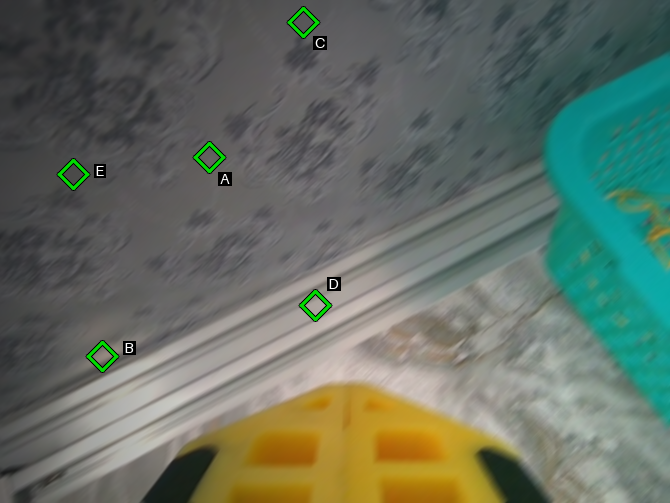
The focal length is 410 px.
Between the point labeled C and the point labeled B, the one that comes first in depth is the point labeled C.
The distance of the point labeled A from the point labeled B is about 17 centimetres.
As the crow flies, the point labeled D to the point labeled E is 15 centimetres.
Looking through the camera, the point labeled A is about 15 centimetres away.
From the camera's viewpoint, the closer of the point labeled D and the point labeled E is the point labeled E.
